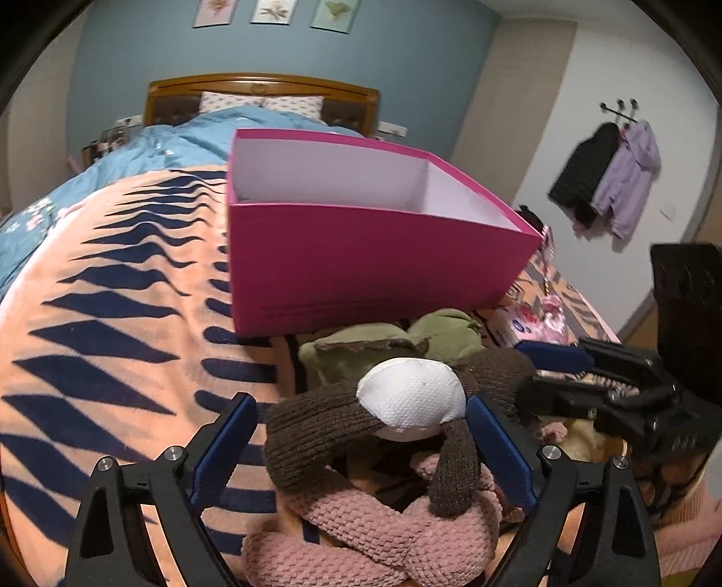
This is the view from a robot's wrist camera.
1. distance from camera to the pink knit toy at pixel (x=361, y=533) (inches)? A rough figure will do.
4 in.
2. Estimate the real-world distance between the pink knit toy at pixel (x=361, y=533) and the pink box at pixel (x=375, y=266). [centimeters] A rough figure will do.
15 cm.
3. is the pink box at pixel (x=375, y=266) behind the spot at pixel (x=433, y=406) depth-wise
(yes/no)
Yes.
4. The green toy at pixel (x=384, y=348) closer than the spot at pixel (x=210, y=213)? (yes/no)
Yes.
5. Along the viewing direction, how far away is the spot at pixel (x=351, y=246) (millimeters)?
157 mm.
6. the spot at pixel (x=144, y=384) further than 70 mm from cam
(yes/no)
Yes.
